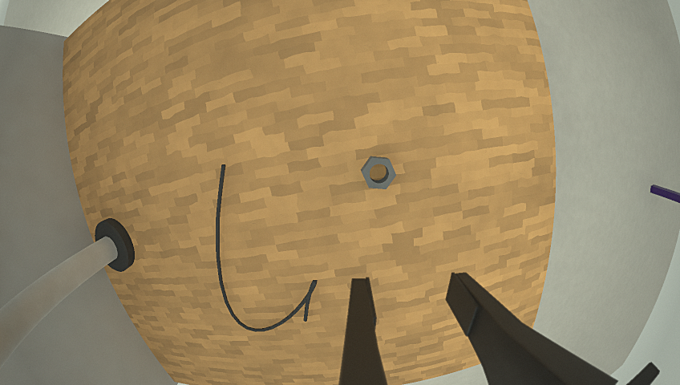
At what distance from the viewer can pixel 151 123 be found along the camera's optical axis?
0.274m

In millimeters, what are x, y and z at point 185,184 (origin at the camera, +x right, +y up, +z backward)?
(-197, 11, -292)

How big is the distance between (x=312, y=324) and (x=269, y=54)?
353 millimetres

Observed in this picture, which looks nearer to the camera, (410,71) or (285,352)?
(410,71)

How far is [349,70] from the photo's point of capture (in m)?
0.259

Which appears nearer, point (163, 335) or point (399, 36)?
point (399, 36)

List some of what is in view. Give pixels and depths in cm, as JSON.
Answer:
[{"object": "nut", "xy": [385, 179], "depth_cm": 27.5}]

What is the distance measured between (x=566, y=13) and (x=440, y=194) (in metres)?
1.879

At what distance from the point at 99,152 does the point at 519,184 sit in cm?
61.6

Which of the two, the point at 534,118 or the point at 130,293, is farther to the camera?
the point at 130,293

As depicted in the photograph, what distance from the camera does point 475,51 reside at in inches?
9.76

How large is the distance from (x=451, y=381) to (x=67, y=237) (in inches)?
94.32

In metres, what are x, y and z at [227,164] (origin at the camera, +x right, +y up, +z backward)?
(-0.132, 0.033, -0.286)

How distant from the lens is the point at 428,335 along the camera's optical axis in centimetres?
34.3

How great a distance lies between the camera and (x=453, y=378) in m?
1.582

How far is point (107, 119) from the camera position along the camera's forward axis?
0.271 meters

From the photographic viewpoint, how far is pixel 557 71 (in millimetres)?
1036

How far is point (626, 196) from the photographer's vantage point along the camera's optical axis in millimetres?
1198
